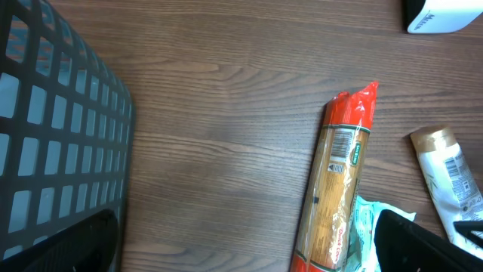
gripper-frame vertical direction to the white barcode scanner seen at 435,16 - up
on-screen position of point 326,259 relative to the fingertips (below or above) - below
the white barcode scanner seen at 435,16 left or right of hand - right
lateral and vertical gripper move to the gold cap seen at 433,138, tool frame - right: 25.6 cm and down: 7.3 cm
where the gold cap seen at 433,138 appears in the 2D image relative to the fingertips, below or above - above
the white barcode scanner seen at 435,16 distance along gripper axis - 32.5 cm
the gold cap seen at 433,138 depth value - 32.5 cm
